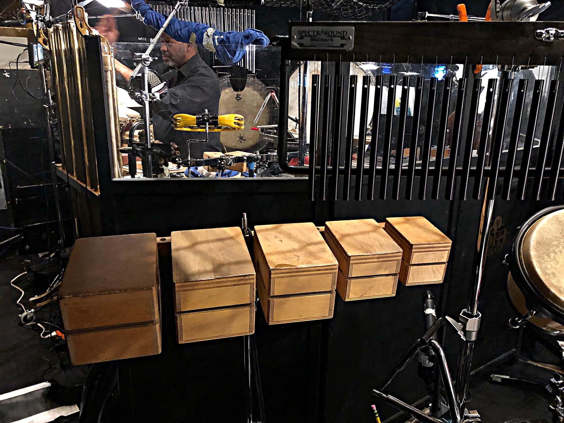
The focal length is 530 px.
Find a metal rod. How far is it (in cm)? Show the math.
Location: (313, 133)
Edges: (311, 200), (314, 75)
Apparent size = √((314 - 311)² + (200 - 75)²) = 125 px
Actual size ≈ 20.7 cm
Distance from the camera = focal length · actual size / apparent size = 530 · 20.7 / 125 = 87.8 cm
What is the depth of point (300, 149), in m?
1.13
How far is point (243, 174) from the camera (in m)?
1.21
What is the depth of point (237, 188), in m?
1.21
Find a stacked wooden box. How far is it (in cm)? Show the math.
Location: (111, 299)
Edges: (103, 361), (119, 236)
Apparent size = √((119 - 103)² + (361 - 236)²) = 126 px
Actual size ≈ 22.1 cm
Distance from the camera = focal length · actual size / apparent size = 530 · 22.1 / 126 = 93.0 cm
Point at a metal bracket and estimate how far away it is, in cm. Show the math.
Location: (470, 324)
Edges: (465, 308), (473, 340)
Apparent size = √((473 - 465)² + (340 - 308)²) = 33 px
Actual size ≈ 6.1 cm
Distance from the camera = focal length · actual size / apparent size = 530 · 6.1 / 33 = 98.0 cm
